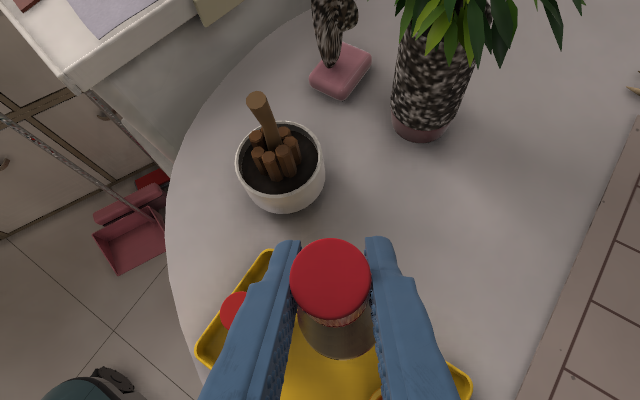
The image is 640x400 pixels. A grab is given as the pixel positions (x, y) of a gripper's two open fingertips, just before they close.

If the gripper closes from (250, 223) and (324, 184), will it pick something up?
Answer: No

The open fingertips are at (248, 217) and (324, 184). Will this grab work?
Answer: No

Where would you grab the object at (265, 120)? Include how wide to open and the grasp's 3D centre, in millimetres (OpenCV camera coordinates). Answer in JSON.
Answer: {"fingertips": [[244, 130], [285, 115]], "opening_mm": 39, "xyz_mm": [-50, -70, 340]}

